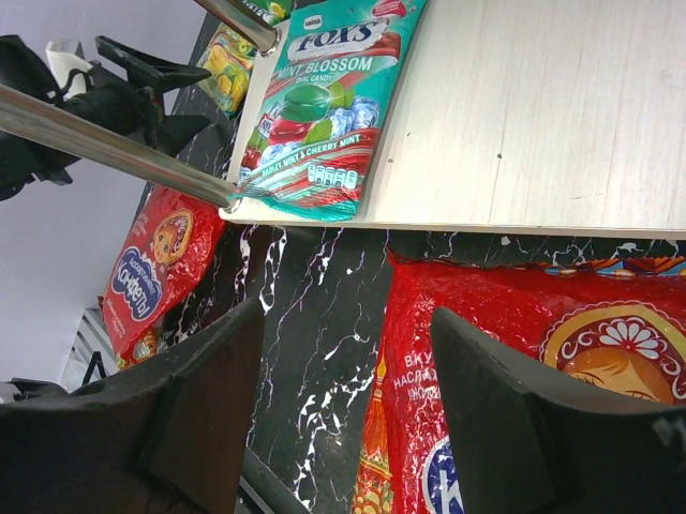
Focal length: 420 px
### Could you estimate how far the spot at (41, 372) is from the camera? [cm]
70.7

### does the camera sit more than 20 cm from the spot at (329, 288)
Yes.

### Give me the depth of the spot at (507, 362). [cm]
9.2

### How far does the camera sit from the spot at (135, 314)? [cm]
47.1

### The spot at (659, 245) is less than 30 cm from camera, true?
Yes.

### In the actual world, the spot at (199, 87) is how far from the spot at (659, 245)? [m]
0.617

